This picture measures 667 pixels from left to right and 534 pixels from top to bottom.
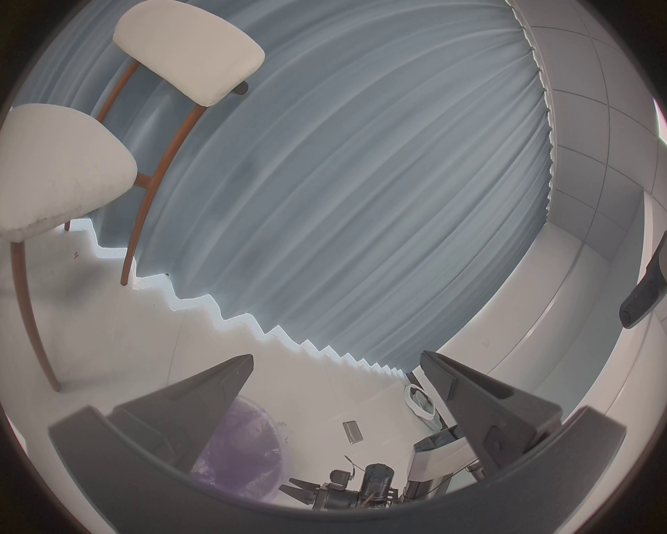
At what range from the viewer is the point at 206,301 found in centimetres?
68.0

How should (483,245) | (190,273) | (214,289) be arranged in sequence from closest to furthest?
(190,273) → (214,289) → (483,245)

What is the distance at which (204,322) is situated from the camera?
60.2 cm

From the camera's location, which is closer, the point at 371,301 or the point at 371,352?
the point at 371,301

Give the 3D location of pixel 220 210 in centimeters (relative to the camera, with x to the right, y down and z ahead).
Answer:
(-36.0, -18.2, 50.3)

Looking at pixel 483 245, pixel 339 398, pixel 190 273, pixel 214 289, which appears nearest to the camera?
pixel 190 273

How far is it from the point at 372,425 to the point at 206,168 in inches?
54.94

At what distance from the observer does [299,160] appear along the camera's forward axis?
521mm

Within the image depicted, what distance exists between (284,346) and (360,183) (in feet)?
2.77

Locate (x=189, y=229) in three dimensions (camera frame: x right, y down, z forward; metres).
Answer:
(-0.474, -0.125, 0.492)

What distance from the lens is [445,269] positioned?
1088 mm

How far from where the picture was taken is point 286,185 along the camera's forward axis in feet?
1.80

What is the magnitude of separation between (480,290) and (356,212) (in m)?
1.54

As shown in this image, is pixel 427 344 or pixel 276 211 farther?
pixel 427 344

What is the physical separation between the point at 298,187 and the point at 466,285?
1477 millimetres

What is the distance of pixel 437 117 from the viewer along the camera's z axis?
0.55 m

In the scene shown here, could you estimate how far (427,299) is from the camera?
1188 millimetres

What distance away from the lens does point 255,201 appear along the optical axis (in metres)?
0.51

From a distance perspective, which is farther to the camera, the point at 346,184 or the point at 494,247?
the point at 494,247

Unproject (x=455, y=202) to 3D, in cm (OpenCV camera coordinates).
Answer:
(66.6, -35.1, 82.7)

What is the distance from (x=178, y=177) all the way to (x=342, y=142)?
0.52 m

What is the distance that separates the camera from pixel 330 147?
0.53 meters

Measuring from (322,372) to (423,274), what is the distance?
32.75 inches
